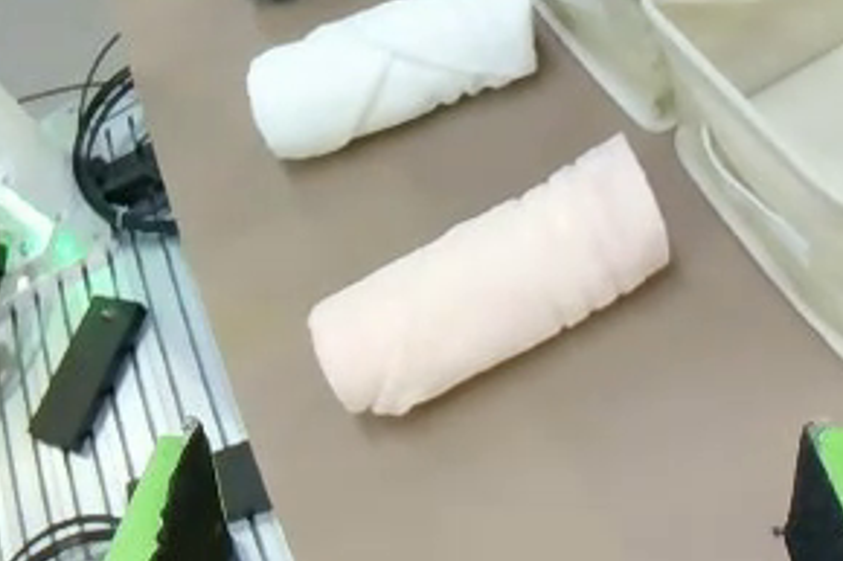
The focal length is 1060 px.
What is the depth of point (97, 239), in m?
0.999
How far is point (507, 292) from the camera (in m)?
0.589
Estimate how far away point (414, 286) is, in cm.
59.2
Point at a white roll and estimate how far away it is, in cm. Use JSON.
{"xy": [446, 42], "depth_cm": 73.1}
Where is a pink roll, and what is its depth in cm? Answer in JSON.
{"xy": [524, 271], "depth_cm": 59.1}
